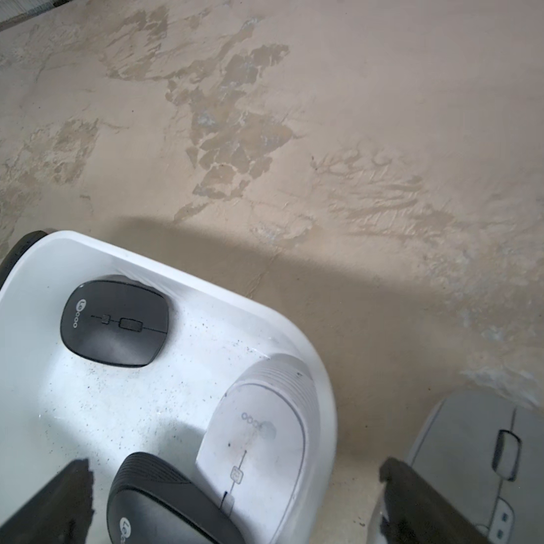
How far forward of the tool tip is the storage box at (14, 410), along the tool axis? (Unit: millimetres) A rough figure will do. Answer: Approximately 131 mm
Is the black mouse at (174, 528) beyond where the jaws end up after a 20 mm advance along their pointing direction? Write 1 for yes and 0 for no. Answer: 1
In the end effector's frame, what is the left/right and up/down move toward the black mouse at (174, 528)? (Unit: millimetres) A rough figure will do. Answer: 32 mm left / 85 mm down
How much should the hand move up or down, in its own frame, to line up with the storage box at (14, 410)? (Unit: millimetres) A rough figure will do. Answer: 105 mm down
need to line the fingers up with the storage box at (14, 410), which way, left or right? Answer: Left
